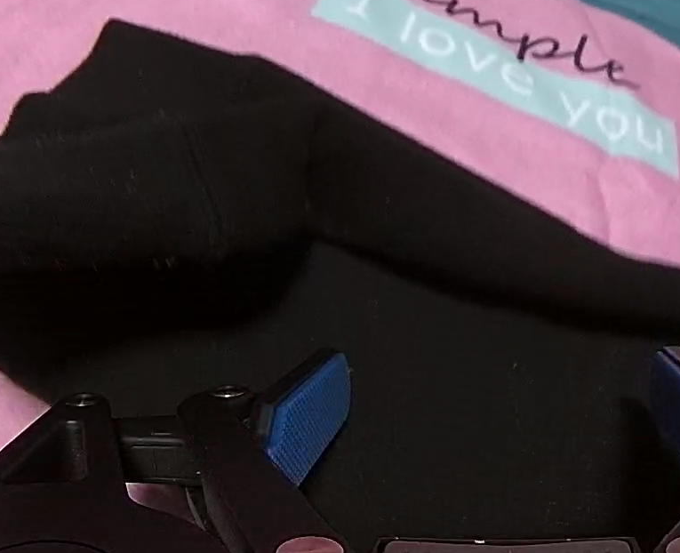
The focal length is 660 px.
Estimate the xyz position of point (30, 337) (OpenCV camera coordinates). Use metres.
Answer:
(-0.080, 0.017, 0.156)

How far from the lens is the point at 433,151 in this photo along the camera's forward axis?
0.774 ft

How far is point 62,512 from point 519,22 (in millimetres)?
333

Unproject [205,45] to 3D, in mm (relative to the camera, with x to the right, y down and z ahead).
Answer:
(-53, -83, 234)

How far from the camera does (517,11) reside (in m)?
0.337

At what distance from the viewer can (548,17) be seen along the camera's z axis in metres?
0.339

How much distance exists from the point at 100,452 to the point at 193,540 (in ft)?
0.098

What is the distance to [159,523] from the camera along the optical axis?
73 mm

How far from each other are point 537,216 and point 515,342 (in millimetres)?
56

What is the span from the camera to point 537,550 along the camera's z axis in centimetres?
6.4

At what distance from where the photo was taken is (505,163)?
0.863 ft

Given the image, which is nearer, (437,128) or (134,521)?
(134,521)

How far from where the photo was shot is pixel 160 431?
3.99 inches

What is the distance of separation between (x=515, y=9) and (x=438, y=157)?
160mm

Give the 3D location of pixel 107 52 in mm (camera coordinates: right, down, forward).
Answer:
(-89, -77, 225)

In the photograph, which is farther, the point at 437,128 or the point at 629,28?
the point at 629,28

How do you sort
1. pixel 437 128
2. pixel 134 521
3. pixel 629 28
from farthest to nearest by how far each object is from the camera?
pixel 629 28 → pixel 437 128 → pixel 134 521

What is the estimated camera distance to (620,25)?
14.77 inches

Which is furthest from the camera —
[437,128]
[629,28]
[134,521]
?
[629,28]

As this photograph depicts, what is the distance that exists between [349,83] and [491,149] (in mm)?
64

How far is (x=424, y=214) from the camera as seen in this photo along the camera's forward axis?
8.17 inches

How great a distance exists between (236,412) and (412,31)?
0.228 metres
